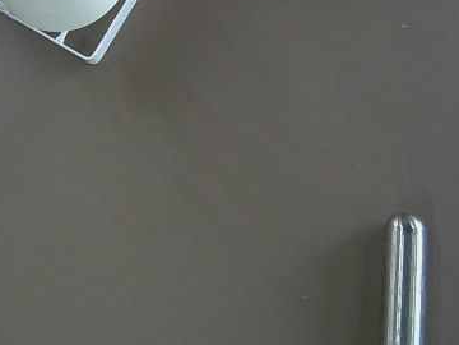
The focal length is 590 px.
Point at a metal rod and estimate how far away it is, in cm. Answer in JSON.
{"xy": [403, 326], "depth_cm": 33.8}
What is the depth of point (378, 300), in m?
0.358
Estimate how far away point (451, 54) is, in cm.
38.1
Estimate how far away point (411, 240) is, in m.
0.346
